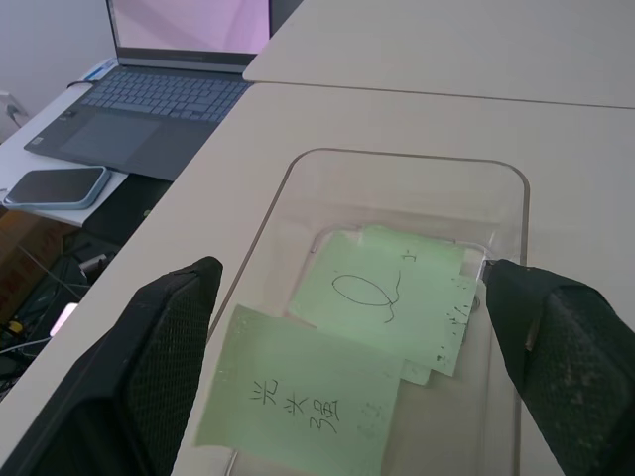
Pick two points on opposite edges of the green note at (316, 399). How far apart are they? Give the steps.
True size ≈ 7.3 cm
Opposite edges: (216, 374), (391, 419)
Size in pixels = √((391 − 216)² + (419 − 374)²) = 181 px
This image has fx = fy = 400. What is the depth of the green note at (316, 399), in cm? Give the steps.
Depth = focal length × true size ÷ size in pixels = 400 × 7.3 ÷ 181 = 16.1 cm
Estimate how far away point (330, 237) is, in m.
0.209
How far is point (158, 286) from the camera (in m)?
0.077
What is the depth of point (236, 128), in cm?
29.7
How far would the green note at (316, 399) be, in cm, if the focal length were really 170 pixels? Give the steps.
Depth = focal length × true size ÷ size in pixels = 170 × 7.3 ÷ 181 = 6.9 cm
